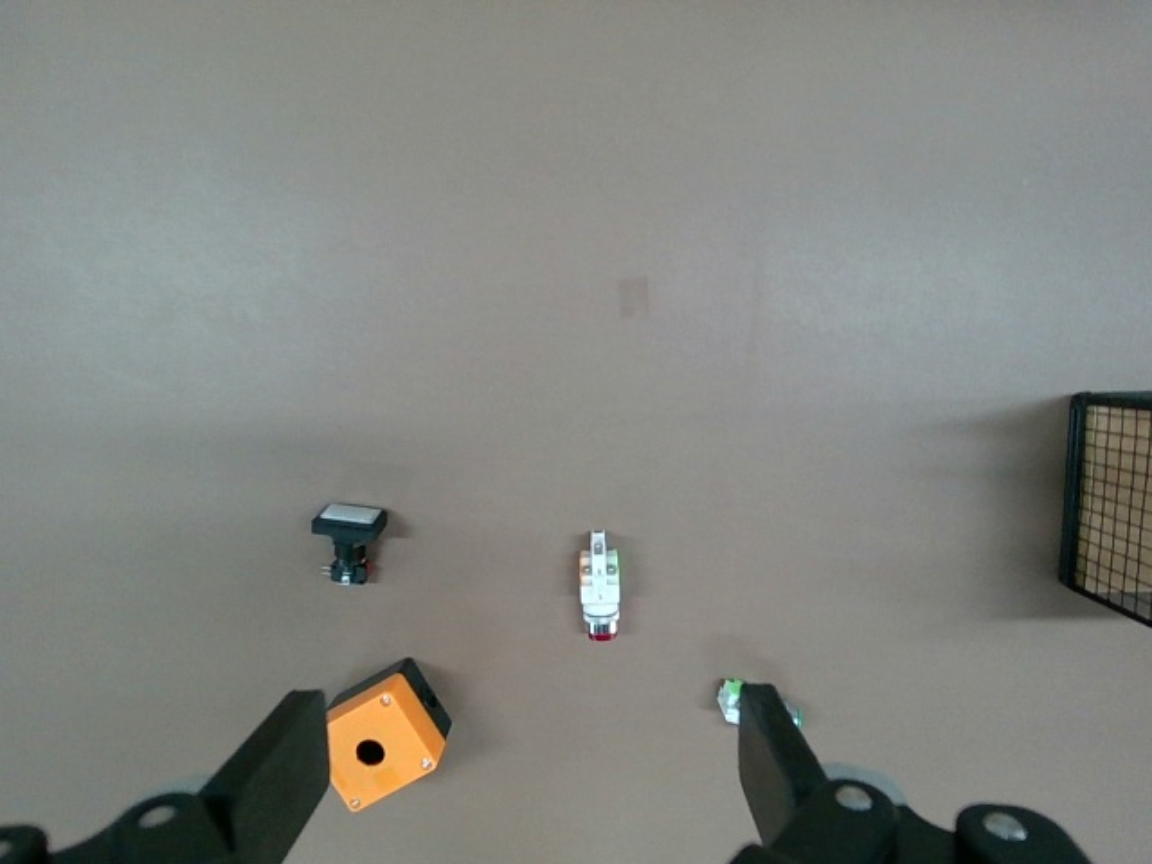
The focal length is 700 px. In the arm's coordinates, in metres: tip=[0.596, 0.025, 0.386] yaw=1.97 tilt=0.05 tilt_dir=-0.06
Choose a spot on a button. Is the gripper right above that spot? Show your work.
Button: pixel (602, 580)
Going straight down, the gripper lands at: (579, 454)
Error right in the picture: about 0.016 m
Error up in the picture: about -0.093 m
Picture right, in the arm's axes = (cos(yaw), sin(yaw)) = (cos(1.97), sin(1.97)) = (-0.389, 0.921)
Picture up, in the arm's axes = (-sin(yaw), cos(yaw)) = (-0.921, -0.389)
Move = error right * picture right + error up * picture up = 0.016 * (-0.389, 0.921) + (-0.093) * (-0.921, -0.389) = (0.079, 0.051) m
New position = tip + move = (0.596, 0.025) + (0.079, 0.051) = (0.675, 0.076) m
Distance to move = sqrt(0.079^2 + 0.051^2) = 0.094 m
Lined up (within 0.02 m)? 0.094 >= 0.02, so no
